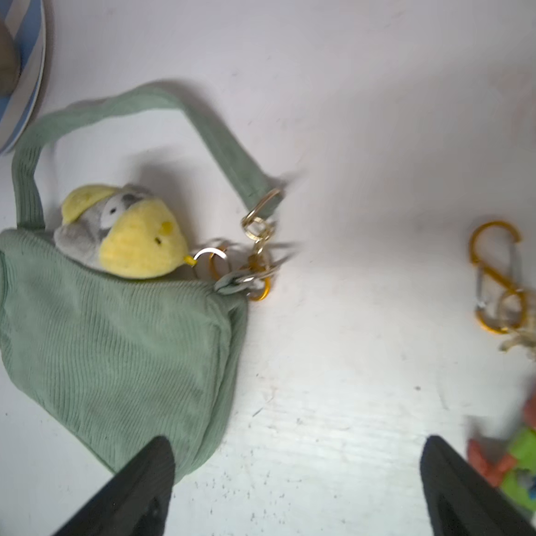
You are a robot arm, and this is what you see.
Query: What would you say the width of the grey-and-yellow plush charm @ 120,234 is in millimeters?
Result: 55 mm
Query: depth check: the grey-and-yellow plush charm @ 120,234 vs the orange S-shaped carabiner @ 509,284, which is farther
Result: the grey-and-yellow plush charm
